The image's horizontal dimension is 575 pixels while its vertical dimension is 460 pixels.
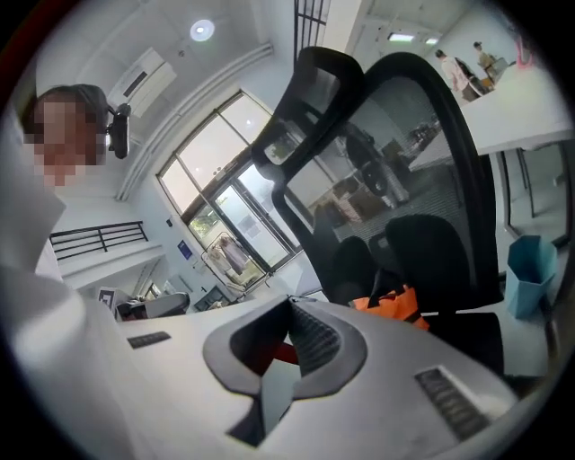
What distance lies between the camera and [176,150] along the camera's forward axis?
296.9 cm

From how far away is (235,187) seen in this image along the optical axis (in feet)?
10.111

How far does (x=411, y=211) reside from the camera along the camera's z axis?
7.60 inches

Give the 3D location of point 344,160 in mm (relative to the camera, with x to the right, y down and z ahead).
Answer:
(111, -135, 251)

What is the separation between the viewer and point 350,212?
285 mm

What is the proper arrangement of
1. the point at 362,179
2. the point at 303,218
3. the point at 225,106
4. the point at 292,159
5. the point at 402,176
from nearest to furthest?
the point at 402,176 → the point at 362,179 → the point at 292,159 → the point at 303,218 → the point at 225,106

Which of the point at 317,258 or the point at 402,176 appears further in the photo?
the point at 317,258

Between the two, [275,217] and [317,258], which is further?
[275,217]

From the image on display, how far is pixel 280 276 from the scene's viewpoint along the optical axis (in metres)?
3.210

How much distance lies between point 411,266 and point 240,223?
3.286 metres

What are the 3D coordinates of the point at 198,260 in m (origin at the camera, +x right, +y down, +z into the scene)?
(-2.266, 0.846, 2.954)

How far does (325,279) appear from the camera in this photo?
41.4cm

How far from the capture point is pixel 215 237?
320.8 cm

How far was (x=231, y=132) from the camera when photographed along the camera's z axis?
294.3 cm

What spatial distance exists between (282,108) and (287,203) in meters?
0.267

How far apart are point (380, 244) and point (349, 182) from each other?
0.148 m

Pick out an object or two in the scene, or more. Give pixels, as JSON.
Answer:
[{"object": "bag", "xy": [393, 305]}]

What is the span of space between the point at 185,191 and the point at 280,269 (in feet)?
10.718
